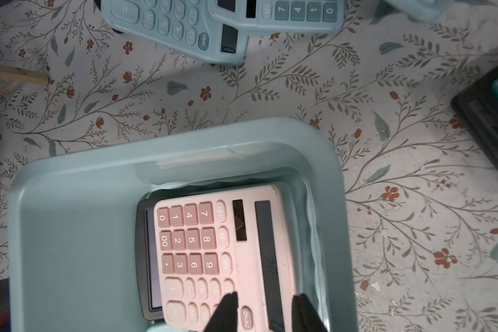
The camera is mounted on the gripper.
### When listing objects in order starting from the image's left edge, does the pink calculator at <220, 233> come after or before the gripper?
before

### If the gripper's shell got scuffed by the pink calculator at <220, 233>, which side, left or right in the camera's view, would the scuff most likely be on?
left

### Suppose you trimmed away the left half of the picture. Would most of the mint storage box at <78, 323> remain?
no

